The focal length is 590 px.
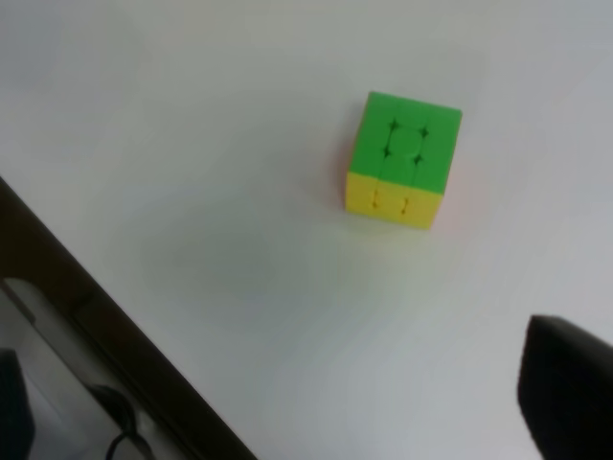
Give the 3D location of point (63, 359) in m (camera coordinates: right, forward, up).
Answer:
(-0.207, 0.493, -0.098)

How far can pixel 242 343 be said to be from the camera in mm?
339

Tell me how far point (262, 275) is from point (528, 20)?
0.855 ft

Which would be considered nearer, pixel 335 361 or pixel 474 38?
pixel 335 361

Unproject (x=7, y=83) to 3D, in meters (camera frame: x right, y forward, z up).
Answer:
(-0.204, 0.397, 0.106)

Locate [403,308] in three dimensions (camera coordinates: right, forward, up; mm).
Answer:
(54, 345, -39)

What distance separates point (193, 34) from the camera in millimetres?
410

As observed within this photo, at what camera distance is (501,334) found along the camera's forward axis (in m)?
0.340

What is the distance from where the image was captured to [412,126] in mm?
321

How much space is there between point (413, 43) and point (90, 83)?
221 millimetres

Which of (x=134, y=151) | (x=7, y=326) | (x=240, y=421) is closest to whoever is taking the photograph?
(x=240, y=421)

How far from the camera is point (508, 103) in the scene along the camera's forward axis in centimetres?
39.3

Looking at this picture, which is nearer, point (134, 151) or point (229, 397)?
point (229, 397)

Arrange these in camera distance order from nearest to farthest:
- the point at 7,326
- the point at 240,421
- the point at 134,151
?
the point at 240,421 < the point at 134,151 < the point at 7,326

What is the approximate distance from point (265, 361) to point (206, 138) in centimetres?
15.0

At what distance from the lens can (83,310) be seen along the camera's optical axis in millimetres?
370

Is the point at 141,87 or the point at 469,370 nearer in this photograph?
the point at 469,370

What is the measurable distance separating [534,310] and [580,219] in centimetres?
6.7

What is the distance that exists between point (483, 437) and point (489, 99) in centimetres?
21.5

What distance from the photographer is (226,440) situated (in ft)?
1.062

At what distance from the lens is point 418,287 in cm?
34.9

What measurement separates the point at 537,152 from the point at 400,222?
10.4 centimetres

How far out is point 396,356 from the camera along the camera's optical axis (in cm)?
33.6
